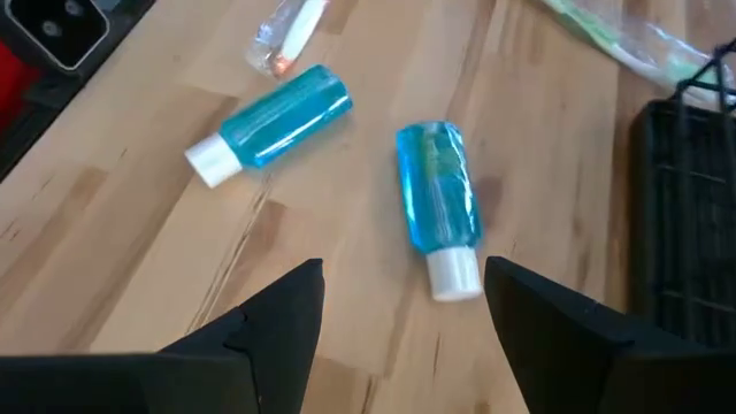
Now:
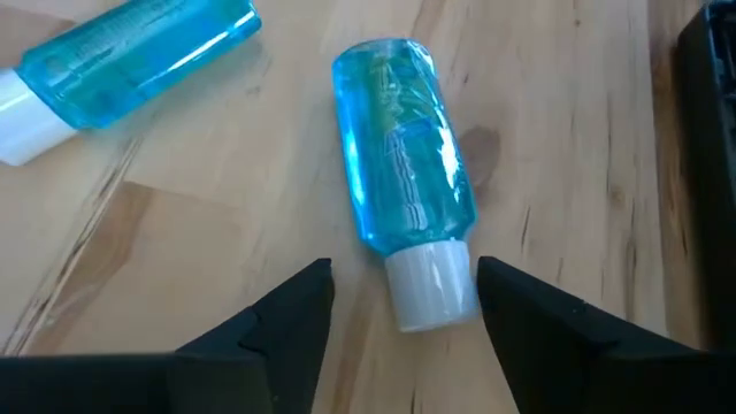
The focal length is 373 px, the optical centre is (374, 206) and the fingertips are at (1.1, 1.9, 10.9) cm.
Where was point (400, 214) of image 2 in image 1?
[436, 229]
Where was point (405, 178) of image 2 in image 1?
[439, 209]
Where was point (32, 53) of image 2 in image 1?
[227, 123]
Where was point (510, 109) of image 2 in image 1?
[510, 166]
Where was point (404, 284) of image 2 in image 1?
[436, 271]
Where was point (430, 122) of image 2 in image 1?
[457, 176]
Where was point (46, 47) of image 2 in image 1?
[234, 120]
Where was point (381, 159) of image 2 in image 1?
[426, 196]
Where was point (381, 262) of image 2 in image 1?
[423, 257]
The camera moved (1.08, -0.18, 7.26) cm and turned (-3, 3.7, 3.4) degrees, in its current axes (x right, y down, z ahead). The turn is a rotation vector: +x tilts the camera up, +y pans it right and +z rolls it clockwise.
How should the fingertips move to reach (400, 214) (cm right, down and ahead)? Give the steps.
Same point in image 1: (436, 229)
Lens distortion: small
With the camera's turn undone = (436, 229) rotated by (3, -3.7, -3.4) degrees = (412, 206)
Disparity in x = 412 - 400 = 12 px
Pixels from centre = 412 - 374 = 38 px
Depth = (focal length * move right - pixels from centre * move ahead) / disparity = (373 * 1.08 - 38 * 7.26) / 12 = (402.84 - 275.88) / 12 = 126.96 / 12 = 10.6 cm
Right of the camera = (x - centre x) * depth / focal length = (400 - 374) * 10.6 / 373 = 0.7 cm
Down from the camera = (y - centre y) * depth / focal length = (214 - 206) * 10.6 / 373 = 0.2 cm
From the fingertips = (right, down, depth) - fingertips = (0.7, 0.2, 10.6) - (1.1, 1.9, 10.9) = (-0.4, -1.7, -0.3) cm
Between the fingers? maybe
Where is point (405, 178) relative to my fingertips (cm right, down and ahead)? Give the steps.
Same point in image 1: (439, 209)
Lens distortion: small
With the camera's turn undone = (439, 209) rotated by (3, -3.7, -3.4) degrees = (414, 186)
Disparity in x = 414 - 405 = 9 px, too small to triangulate
Depth ~ 10.2 cm
Right of the camera = (x - centre x) * depth / focal length = (405 - 374) * 10.2 / 373 = 0.8 cm
Down from the camera = (y - centre y) * depth / focal length = (178 - 206) * 10.2 / 373 = -0.8 cm
From the fingertips = (right, down, depth) - fingertips = (0.8, -0.8, 10.2) - (1.1, 1.9, 10.9) = (-0.3, -2.7, -0.7) cm
Between the fingers? no
